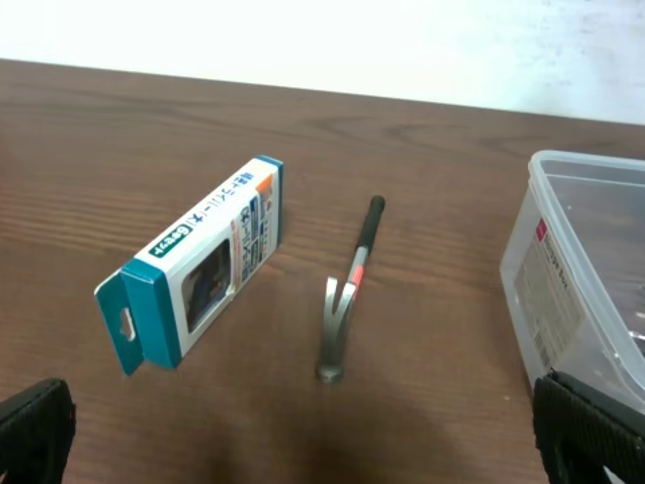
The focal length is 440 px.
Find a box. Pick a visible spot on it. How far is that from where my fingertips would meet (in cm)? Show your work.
Where the fingertips would meet: pixel (313, 397), depth ≈ 9.5 cm
Box: pixel (163, 297), depth ≈ 22.4 cm
Ahead = object depth - fingertip depth = 22.4 - 9.5 = 12.9 cm
Right of the fingertips ≈ -7.8 cm
Down from the fingertips ≈ -0.6 cm
Straight-line distance = √(ahead² + right² + down²) = √(12.9² + (-7.8)² + (-0.6)²) = 15.1 cm
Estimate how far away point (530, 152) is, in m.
0.502
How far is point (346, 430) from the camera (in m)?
0.242
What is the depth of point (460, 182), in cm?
44.5
